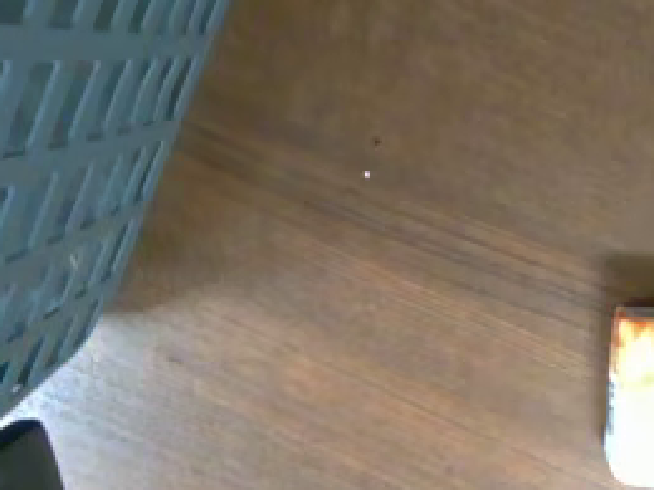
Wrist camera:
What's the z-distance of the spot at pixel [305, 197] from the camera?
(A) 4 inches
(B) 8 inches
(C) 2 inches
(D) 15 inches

(D) 15 inches

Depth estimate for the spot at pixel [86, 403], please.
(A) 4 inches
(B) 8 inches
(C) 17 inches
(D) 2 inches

(C) 17 inches

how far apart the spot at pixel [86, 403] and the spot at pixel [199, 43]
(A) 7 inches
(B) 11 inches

(A) 7 inches

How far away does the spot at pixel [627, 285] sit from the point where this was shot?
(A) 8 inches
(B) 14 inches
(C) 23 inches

(B) 14 inches

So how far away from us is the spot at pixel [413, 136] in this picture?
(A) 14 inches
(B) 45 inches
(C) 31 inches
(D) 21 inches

(A) 14 inches

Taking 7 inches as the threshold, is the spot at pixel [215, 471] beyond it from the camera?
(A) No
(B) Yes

(B) Yes

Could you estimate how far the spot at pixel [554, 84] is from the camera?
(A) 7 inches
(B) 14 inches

(B) 14 inches

